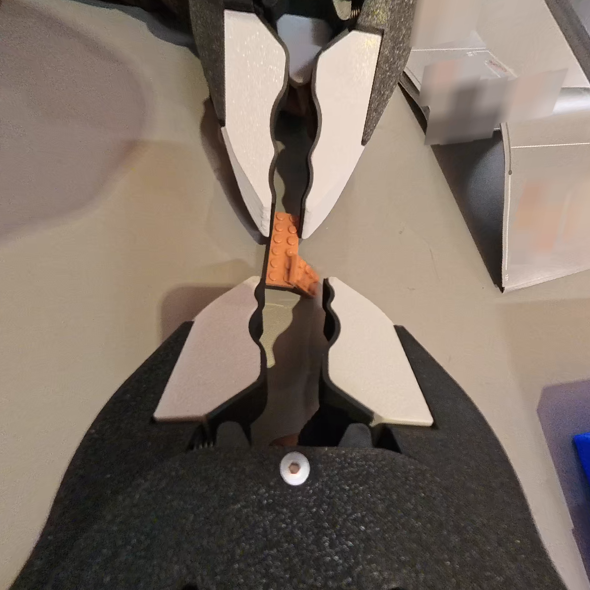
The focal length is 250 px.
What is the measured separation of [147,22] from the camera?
0.195 meters

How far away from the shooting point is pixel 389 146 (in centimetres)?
20.6

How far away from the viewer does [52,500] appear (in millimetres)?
111

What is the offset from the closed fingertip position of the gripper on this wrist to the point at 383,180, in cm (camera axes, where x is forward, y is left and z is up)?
(5.1, -7.0, 8.2)

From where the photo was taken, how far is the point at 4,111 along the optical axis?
6.09 inches

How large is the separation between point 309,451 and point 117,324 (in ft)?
0.426

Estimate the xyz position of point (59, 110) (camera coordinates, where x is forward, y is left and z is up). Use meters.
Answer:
(0.162, 0.154, 0.120)

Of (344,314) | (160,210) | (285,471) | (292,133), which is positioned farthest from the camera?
(292,133)

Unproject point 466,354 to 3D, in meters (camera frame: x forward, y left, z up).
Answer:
(0.167, -0.116, -0.040)

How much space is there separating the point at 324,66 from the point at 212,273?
0.116 metres

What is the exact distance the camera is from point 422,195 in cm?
19.8

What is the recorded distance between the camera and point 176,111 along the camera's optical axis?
0.178m

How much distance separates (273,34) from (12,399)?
20.3cm

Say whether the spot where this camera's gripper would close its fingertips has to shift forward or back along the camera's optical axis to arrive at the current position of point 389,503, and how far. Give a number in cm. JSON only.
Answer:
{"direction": "back", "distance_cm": 9.9}

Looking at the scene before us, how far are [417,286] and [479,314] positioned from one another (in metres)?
0.051

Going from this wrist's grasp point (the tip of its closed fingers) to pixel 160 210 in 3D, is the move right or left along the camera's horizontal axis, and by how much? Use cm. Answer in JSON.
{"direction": "left", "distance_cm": 8.5}

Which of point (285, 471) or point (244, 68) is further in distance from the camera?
point (244, 68)

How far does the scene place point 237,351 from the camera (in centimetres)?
8.1

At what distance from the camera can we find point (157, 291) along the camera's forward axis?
0.143 m

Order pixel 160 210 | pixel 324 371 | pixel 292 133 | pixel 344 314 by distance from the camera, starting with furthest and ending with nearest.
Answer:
pixel 292 133
pixel 160 210
pixel 344 314
pixel 324 371

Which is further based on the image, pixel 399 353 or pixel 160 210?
pixel 160 210

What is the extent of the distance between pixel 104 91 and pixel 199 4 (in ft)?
0.395

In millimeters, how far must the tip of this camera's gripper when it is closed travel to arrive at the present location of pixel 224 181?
88

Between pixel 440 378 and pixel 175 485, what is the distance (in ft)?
0.238

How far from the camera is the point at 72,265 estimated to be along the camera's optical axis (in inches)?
5.44

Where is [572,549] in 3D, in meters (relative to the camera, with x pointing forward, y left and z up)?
(0.144, -0.162, -0.149)

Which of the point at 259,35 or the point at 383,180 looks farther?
the point at 383,180
